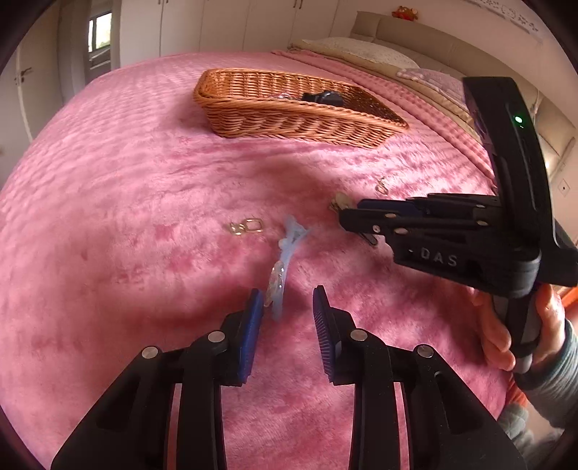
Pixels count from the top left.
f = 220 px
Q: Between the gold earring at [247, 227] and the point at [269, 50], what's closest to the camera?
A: gold earring at [247, 227]
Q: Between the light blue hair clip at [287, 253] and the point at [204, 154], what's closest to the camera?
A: light blue hair clip at [287, 253]
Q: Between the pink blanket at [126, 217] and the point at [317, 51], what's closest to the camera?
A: pink blanket at [126, 217]
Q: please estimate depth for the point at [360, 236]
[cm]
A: 17.7
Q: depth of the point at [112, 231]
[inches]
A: 5.2
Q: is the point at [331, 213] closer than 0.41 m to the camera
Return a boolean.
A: true
